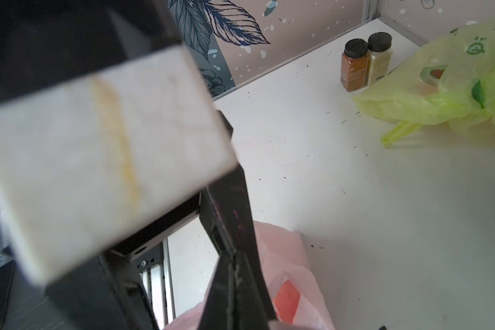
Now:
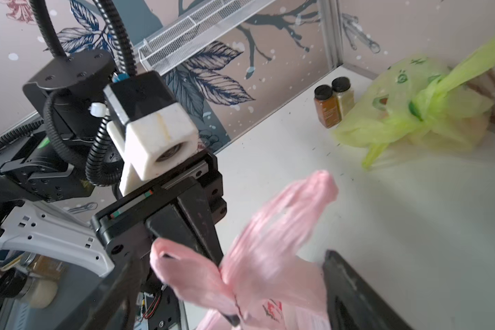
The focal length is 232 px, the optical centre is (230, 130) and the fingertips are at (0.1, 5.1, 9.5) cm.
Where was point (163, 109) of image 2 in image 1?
[127, 66]
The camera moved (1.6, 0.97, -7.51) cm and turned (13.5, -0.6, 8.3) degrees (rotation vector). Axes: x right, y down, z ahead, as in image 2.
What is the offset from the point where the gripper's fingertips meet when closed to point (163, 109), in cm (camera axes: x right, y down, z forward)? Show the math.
Match in image 1: (127, 66)
Lens distortion: small
With the camera's turn undone = (127, 66) rotated by (-13.5, 0.6, -8.3) degrees = (129, 137)
Parallax in x = 129 - 163 = -34 px
Pixels from centre = 129 - 230 = -101 px
Depth = (focal length × move right - pixels from centre × move ahead) / parallax = (232 × 1.6 - (-101) × (-7.51)) / (-34) = (371.2 - 758.51) / (-34) = -387.31 / (-34) = 11.4 cm
Right of the camera = (x - centre x) × depth / focal length = (163 - 230) × 11.4 / 232 = -3.3 cm
Down from the camera = (y - centre y) × depth / focal length = (109 - 130) × 11.4 / 232 = -1.0 cm
From the fingertips = (right, down, depth) - fingertips = (-3.3, -1.0, 11.4) - (0.1, 5.1, 9.5) = (-3.4, -6.1, 1.9) cm
Between the fingers? no
